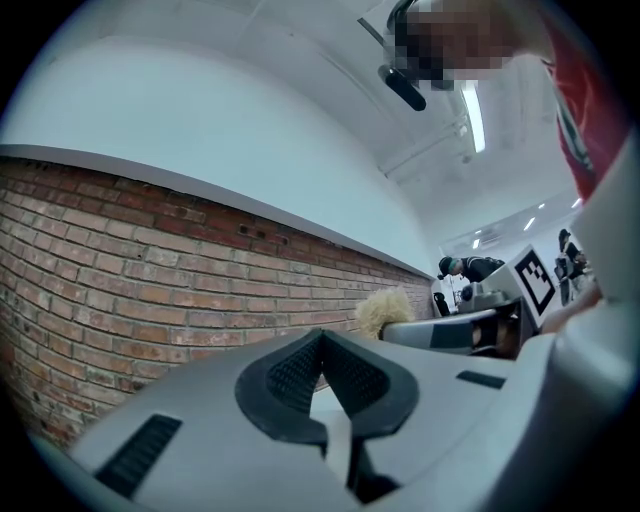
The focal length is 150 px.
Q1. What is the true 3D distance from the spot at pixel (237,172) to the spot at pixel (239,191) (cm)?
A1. The spot at pixel (237,172) and the spot at pixel (239,191) sit about 9 centimeters from each other.

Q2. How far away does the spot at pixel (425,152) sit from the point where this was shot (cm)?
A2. The depth of the spot at pixel (425,152) is 175 centimeters.

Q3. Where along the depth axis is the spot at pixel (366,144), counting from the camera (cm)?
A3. The spot at pixel (366,144) appears at a camera distance of 192 centimeters.

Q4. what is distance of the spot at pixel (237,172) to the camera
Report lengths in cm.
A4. Along the camera's viewing axis, the spot at pixel (237,172) is 48 centimeters out.

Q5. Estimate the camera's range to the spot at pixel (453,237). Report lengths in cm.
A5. The spot at pixel (453,237) appears at a camera distance of 257 centimeters.

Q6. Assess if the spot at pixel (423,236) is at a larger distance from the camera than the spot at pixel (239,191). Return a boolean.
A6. True

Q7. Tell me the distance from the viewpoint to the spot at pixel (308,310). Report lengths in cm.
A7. From where the picture was taken, the spot at pixel (308,310) is about 67 centimeters away.

